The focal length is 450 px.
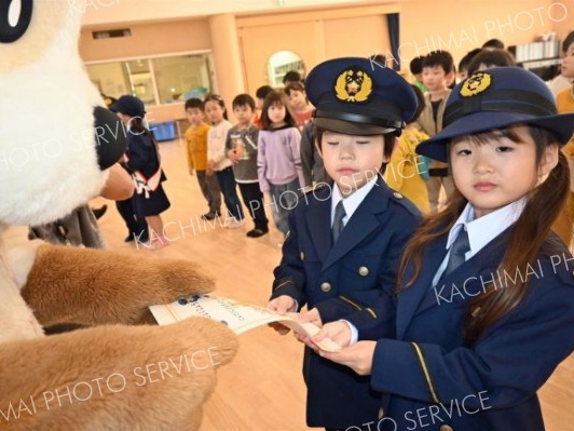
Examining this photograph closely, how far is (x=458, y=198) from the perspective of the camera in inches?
40.8

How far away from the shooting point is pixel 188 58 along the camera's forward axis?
12.0 m

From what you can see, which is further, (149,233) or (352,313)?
(149,233)

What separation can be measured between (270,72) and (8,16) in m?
11.7

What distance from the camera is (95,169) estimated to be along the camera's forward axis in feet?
2.34

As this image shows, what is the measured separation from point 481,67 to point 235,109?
2.29 m

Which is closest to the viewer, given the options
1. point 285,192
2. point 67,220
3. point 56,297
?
point 56,297

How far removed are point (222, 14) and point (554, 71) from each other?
8.11m

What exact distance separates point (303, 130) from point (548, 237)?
2.73 m

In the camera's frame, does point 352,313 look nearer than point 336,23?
Yes

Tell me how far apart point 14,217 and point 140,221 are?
4.16 metres

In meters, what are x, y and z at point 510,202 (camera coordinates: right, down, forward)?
(0.44, -0.03, 0.88)

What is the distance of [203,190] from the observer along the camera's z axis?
16.8 ft

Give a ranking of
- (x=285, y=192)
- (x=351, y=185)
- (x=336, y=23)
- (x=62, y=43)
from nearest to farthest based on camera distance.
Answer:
(x=62, y=43), (x=351, y=185), (x=285, y=192), (x=336, y=23)

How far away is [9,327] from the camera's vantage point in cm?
80

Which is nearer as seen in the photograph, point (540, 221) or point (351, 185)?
point (540, 221)

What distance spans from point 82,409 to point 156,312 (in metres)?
0.34

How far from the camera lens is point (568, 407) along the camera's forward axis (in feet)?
5.76

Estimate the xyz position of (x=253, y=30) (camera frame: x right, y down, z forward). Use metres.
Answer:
(-0.85, -4.64, 11.23)

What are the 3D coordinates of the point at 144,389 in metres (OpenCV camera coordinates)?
(-0.21, 0.25, 0.64)

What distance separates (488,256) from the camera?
0.89 metres

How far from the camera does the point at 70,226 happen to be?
1499mm

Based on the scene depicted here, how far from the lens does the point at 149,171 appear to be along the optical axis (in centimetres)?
404
